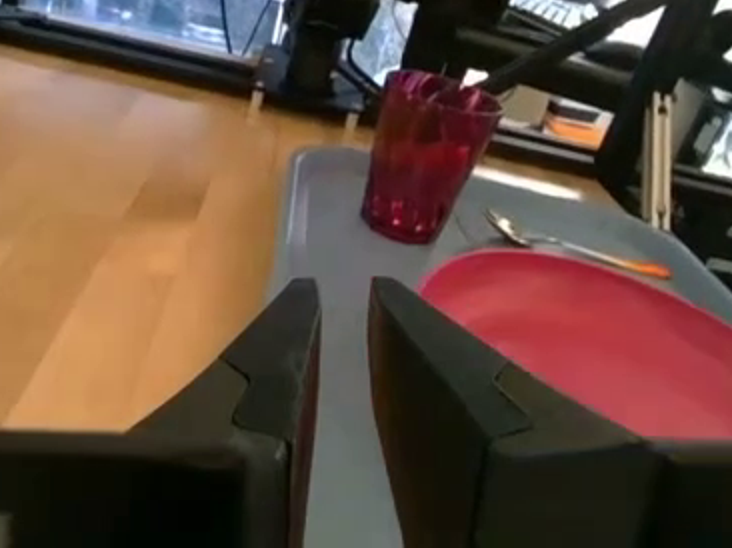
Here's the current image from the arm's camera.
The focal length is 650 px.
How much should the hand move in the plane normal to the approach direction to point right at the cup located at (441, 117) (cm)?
You'd move 9.9cm right and 4.7cm down.

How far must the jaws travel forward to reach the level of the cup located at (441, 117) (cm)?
It's 34.1cm.

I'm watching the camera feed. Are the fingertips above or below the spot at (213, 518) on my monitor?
In the 2D image, the fingertips are above the spot at (213, 518).

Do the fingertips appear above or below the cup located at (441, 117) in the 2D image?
The fingertips appear below the cup located at (441, 117) in the 2D image.

